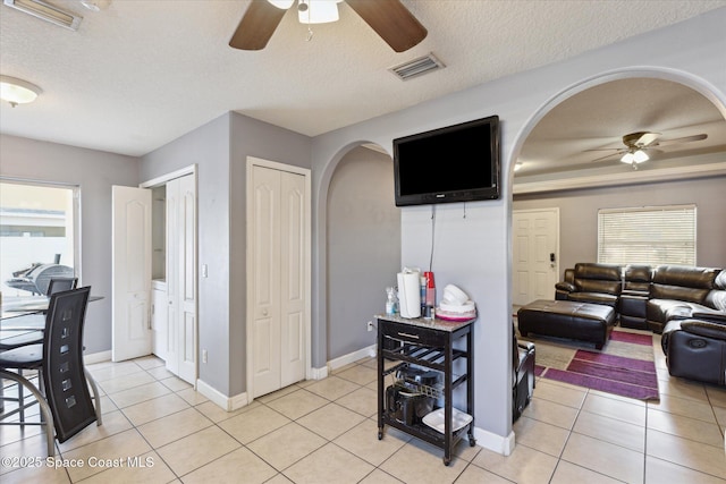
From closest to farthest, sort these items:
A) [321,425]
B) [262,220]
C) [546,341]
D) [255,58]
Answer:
[255,58], [321,425], [262,220], [546,341]

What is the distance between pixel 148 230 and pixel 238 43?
3527 mm

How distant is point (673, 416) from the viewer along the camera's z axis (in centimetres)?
270

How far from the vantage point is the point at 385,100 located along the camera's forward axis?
269 centimetres

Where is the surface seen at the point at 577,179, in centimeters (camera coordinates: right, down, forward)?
(379, -110, 598)

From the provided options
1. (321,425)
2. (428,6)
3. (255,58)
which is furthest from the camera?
(321,425)

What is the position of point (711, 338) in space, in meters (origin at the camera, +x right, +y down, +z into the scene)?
(3.17, 0.88, 3.09)

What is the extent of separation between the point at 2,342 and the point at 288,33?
8.72ft

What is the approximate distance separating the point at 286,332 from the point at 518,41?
2.99 meters

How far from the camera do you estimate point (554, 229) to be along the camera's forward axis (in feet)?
22.3

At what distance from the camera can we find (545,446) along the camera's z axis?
7.68 feet

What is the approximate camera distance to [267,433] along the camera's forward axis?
8.35 ft

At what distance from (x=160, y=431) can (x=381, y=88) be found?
3.07 meters

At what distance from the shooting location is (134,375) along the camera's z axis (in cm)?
364

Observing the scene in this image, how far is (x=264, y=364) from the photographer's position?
3178 millimetres

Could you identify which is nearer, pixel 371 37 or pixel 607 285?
pixel 371 37

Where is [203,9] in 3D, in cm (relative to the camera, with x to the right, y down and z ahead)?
(-76, -111, 162)

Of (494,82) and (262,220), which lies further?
(262,220)

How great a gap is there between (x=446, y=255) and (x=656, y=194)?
5.41m

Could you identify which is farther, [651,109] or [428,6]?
[651,109]

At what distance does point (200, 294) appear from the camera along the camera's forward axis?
127 inches

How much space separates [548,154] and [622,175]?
1695 millimetres

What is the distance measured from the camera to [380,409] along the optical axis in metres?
2.47
